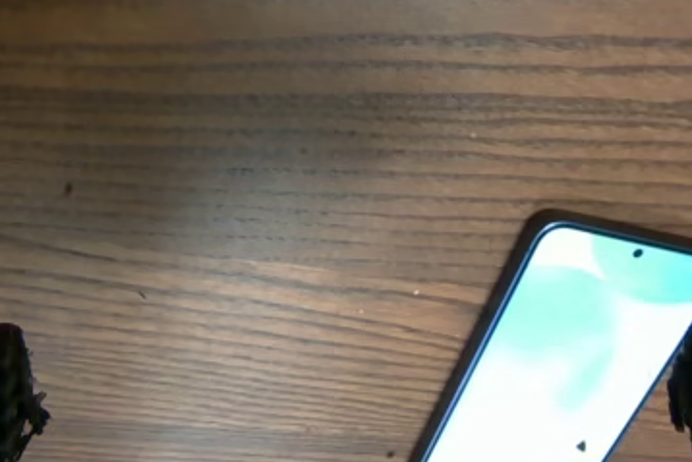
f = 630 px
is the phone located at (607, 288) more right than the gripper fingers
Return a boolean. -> True
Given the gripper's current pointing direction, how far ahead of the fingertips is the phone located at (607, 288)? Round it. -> About 10 centimeters
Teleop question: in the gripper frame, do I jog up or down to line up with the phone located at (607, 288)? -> Down
